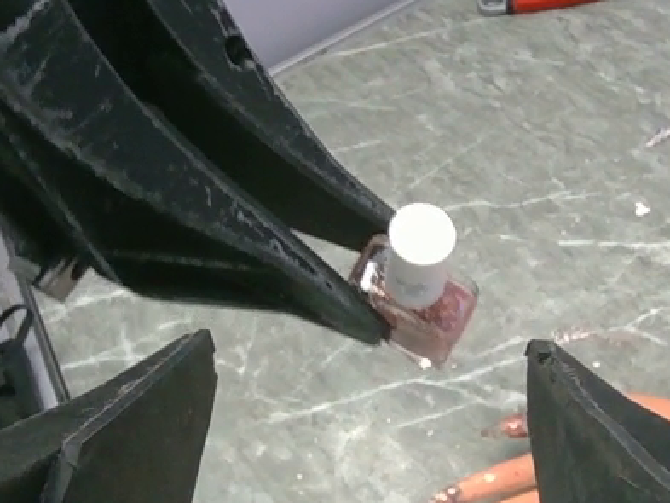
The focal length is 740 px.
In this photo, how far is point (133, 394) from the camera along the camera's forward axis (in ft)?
0.359

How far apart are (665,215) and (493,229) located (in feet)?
0.422

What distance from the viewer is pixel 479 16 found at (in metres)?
0.712

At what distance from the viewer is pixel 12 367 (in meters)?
0.574

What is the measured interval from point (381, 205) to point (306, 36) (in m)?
0.617

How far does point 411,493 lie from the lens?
46.1cm

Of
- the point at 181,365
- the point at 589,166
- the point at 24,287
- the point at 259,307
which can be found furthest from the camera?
the point at 24,287

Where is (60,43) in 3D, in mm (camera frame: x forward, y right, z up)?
(152, -54, 41)

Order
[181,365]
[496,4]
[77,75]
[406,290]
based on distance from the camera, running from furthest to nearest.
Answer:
[496,4]
[406,290]
[77,75]
[181,365]

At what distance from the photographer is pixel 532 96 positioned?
0.636 meters

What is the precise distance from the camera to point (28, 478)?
0.261 ft

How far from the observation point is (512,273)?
1.760ft

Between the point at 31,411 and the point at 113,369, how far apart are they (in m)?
0.062

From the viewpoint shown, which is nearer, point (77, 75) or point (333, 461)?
point (77, 75)

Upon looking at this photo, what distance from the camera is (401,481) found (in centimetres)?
46.7

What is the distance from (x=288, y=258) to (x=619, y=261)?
39.7 cm

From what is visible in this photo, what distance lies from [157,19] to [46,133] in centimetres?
3.6

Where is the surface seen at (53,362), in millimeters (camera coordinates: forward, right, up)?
(584, -214, -85)

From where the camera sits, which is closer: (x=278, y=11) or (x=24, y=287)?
(x=24, y=287)

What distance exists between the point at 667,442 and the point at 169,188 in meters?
0.123

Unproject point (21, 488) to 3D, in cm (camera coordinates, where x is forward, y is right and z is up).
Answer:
(7.8, -3.2, -2.4)

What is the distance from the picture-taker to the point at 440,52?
695 mm

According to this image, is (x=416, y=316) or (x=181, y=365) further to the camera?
(x=416, y=316)
